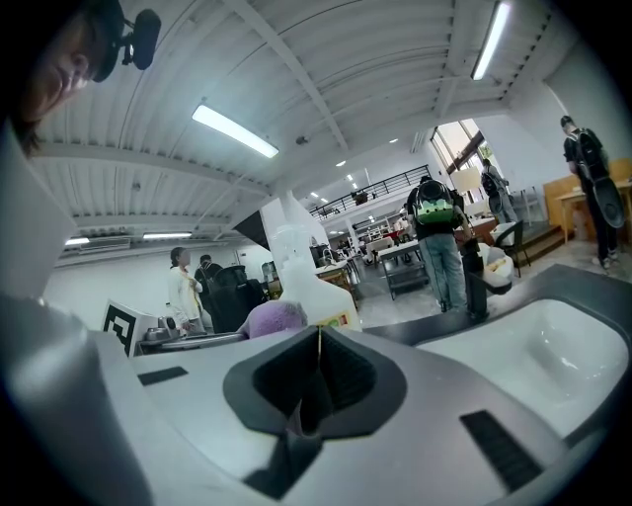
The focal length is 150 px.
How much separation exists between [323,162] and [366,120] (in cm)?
113.9

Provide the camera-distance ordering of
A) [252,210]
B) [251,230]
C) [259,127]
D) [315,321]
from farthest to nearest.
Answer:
[251,230] > [252,210] > [259,127] > [315,321]

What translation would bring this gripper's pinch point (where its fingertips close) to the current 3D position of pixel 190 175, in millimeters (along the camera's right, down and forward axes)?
(-1959, -1262, 1581)

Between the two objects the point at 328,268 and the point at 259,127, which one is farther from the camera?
the point at 328,268

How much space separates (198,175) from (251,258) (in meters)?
4.04

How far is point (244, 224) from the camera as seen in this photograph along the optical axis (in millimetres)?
4370

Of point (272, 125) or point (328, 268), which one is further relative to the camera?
point (328, 268)

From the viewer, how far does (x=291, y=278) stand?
6.66 inches

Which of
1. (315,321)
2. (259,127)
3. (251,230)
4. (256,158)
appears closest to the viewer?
(315,321)

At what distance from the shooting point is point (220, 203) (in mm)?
3131

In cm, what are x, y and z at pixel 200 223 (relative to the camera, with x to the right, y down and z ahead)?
(-306.5, -79.9, 323.3)

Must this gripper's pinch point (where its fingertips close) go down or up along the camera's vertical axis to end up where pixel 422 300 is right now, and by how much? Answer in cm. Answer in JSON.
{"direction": "down", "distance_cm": 60.8}

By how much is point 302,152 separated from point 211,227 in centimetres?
364.5

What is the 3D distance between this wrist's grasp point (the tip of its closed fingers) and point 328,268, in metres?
2.63

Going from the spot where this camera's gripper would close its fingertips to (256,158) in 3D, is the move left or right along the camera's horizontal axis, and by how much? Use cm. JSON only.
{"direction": "left", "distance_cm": 109.9}

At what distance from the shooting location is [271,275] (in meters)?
4.55

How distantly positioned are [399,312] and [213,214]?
15.581 ft

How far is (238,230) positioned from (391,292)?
15.560ft

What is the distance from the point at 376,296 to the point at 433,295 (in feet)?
3.30

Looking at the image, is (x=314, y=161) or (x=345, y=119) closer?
(x=345, y=119)

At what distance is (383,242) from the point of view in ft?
11.76

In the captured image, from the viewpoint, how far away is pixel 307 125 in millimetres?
1862

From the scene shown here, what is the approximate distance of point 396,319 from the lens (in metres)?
1.67

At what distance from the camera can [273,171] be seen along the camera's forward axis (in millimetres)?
2804

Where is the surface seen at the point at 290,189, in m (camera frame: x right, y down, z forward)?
(-0.642, -1.486, 3.192)

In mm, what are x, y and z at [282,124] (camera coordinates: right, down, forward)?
(-522, -1886, 1712)

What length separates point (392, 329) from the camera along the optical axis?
386 millimetres
